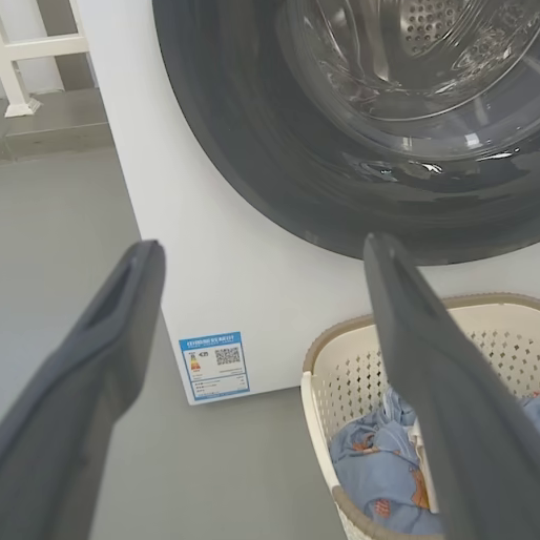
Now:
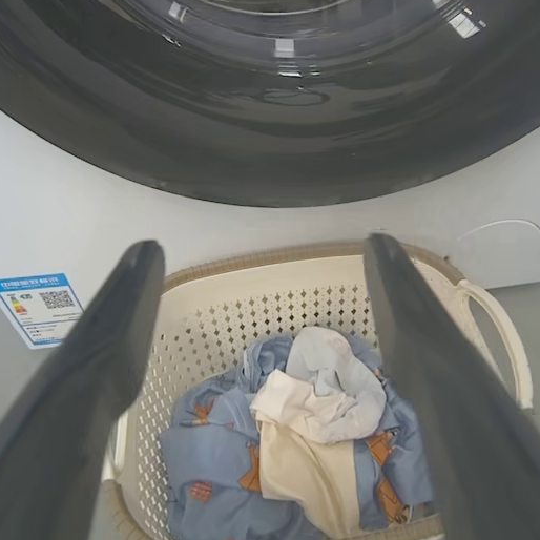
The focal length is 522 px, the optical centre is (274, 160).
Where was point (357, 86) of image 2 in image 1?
[490, 169]
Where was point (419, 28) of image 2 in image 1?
[529, 125]
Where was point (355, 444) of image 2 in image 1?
hidden
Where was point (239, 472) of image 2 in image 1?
[410, 491]
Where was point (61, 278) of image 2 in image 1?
[236, 336]
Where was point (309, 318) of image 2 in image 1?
hidden
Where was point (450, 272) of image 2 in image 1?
out of view
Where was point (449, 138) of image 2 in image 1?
out of view
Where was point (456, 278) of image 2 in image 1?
out of view
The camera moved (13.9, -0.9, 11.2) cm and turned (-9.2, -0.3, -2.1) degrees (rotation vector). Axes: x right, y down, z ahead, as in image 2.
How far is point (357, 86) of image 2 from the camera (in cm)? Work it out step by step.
In image 1: (490, 169)
Lens distortion: small
With the camera's turn undone = (490, 169) rotated by (9.2, 0.3, 2.1) degrees = (496, 93)
Parallax in x = 496 - 357 = 139 px
Pixels from centre = 496 - 274 = 222 px
Depth = (focal length * move right - pixels from centre * move ahead) / parallax = (522 * 13.9 - 222 * 11.2) / 139 = (7255.8 - 2486.4) / 139 = 4769.4 / 139 = 34.3 cm
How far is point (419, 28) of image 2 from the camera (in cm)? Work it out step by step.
In image 1: (529, 125)
Lens distortion: small
With the camera's turn undone = (529, 125) rotated by (9.2, 0.3, 2.1) degrees = (541, 49)
Parallax in x = 541 - 419 = 122 px
Pixels from centre = 541 - 274 = 267 px
Depth = (focal length * move right - pixels from centre * move ahead) / parallax = (522 * 13.9 - 267 * 11.2) / 122 = (7255.8 - 2990.4) / 122 = 4265.4 / 122 = 35.0 cm
